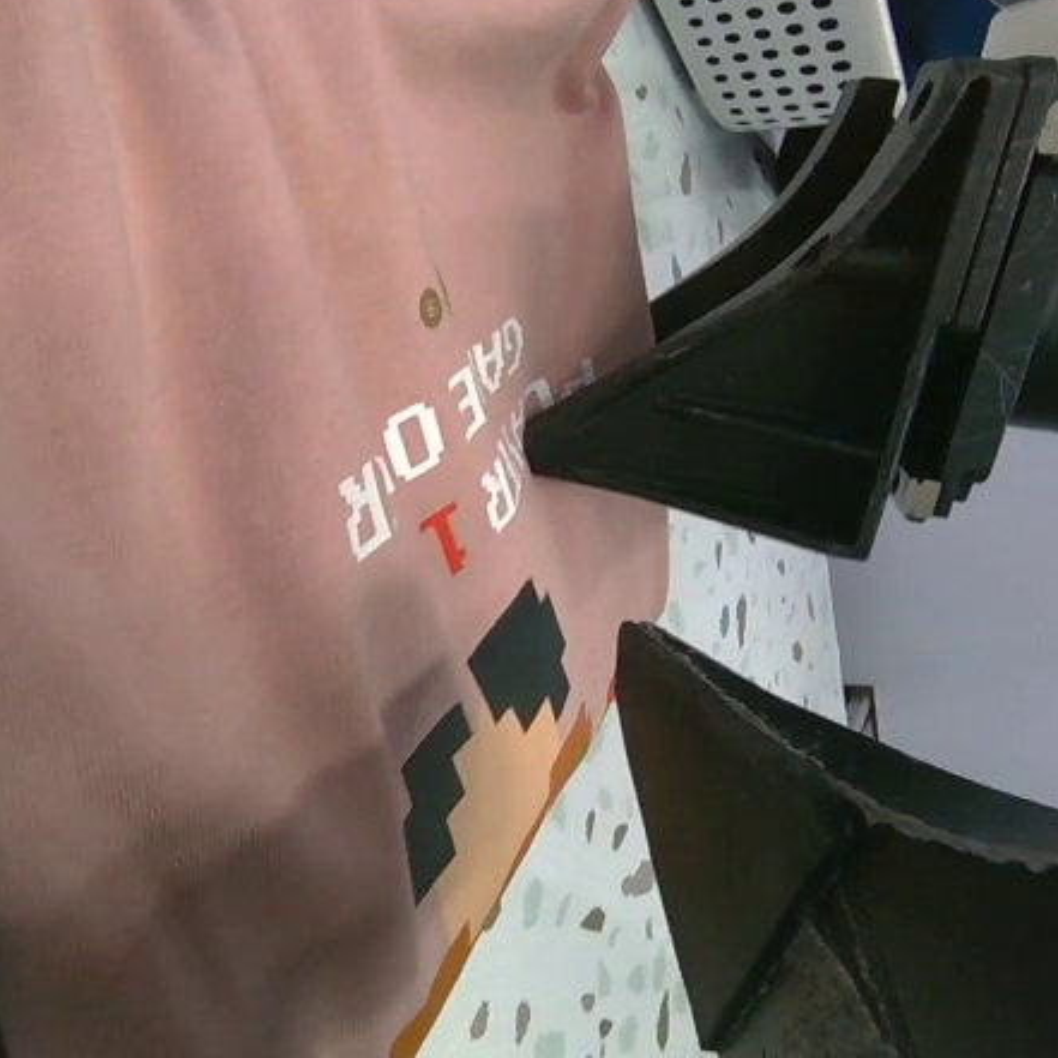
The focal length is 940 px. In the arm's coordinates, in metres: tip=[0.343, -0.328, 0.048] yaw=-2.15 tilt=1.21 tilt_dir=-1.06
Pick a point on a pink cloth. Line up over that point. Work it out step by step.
Pink cloth: at (106, 279)
Going straight down, the gripper lands at: (340, 644)
Gap right in the picture ≈ -0.052 m
Gap up in the picture ≈ 0.043 m
Picture right, in the arm's axes = (cos(yaw), sin(yaw)) = (cos(-2.15), sin(-2.15)) = (-0.547, -0.837)
Picture up, in the arm's axes = (-sin(yaw), cos(yaw)) = (0.837, -0.547)
Move = gap right * picture right + gap up * picture up = -0.052 * (-0.547, -0.837) + 0.043 * (0.837, -0.547) = (0.064, 0.020) m
Goal = tip + move = (0.343, -0.328) + (0.064, 0.020) = (0.407, -0.308) m
Length of the move = sqrt(0.064^2 + 0.020^2) = 0.067 m
Already lined up (within 0.02 m)? 0.067 >= 0.02, so no
